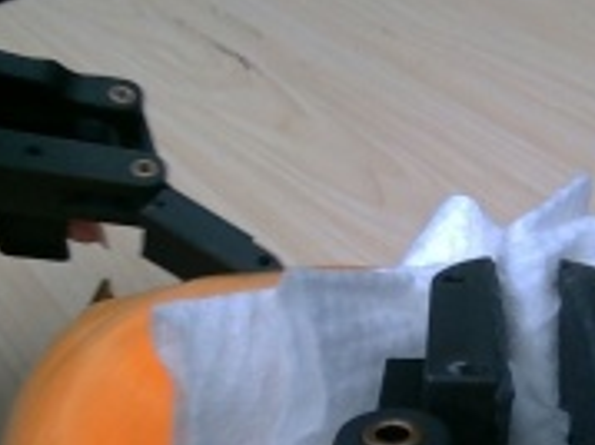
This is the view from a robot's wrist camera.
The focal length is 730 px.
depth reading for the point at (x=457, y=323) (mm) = 81
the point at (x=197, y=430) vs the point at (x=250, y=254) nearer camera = point at (x=197, y=430)
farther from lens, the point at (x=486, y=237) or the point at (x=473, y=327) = point at (x=486, y=237)
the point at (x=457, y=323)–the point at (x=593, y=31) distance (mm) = 385
